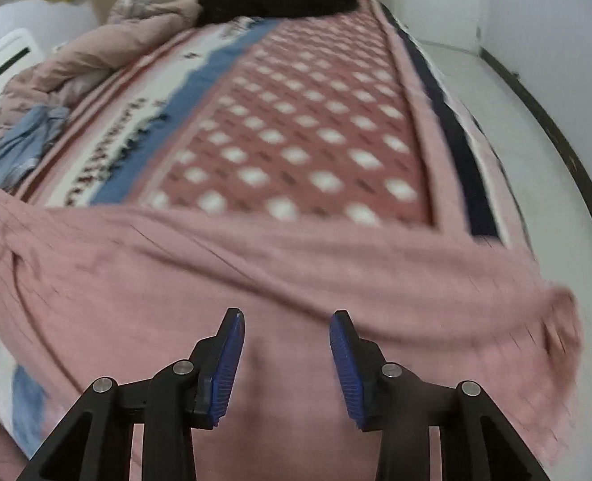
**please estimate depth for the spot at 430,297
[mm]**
Approx. 143 millimeters.

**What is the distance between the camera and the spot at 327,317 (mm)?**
Approx. 140 millimeters.

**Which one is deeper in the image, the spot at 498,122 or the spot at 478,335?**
The spot at 498,122.

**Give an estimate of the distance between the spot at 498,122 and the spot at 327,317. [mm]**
Approx. 1581 millimeters.

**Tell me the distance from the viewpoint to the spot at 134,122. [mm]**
Approx. 354 millimeters.

